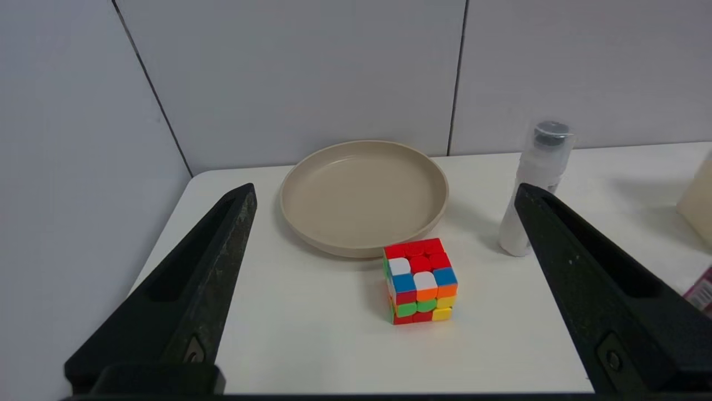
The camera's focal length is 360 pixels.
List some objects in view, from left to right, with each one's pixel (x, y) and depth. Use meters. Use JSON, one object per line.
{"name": "beige round plate", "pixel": [357, 199], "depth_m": 0.482}
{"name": "colorful rubik's cube", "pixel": [422, 283], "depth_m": 0.313}
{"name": "clear plastic bottle", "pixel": [543, 161], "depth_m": 0.321}
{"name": "beige box", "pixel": [695, 205], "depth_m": 0.401}

